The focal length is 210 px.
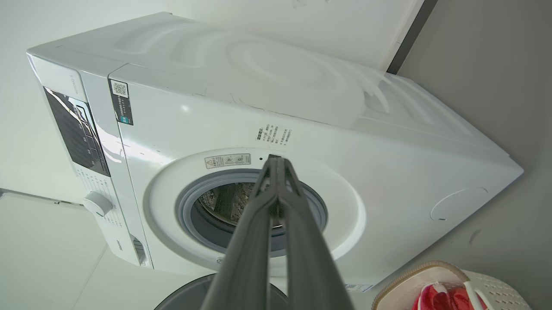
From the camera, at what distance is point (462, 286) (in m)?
0.417

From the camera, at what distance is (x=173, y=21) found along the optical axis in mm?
565

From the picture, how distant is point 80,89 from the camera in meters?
0.281

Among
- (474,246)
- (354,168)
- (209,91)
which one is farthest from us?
(474,246)

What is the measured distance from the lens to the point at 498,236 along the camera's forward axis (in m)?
0.408

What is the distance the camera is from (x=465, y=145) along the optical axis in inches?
14.74

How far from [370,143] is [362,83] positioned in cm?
29.1

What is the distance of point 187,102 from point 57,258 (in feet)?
4.641

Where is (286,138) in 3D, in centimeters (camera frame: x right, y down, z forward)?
(1.8, -2.1, 31.8)

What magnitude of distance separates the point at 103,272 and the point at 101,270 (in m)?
0.018

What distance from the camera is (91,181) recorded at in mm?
406

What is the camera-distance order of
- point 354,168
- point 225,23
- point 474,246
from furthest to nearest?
point 225,23 > point 474,246 > point 354,168

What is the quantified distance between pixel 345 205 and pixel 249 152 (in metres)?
0.240

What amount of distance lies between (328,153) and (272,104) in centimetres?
11.7

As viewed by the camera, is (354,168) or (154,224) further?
(154,224)

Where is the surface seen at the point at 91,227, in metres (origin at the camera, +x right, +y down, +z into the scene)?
(-1.079, 0.447, 1.214)

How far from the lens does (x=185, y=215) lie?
47.3 cm

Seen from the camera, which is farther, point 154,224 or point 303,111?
point 154,224

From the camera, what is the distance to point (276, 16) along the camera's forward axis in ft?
2.447

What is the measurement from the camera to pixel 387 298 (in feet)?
1.626

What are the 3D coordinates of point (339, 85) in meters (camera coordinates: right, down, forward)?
(0.145, -0.151, 0.474)

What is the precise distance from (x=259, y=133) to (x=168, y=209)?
299 mm

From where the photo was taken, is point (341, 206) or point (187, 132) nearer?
point (187, 132)
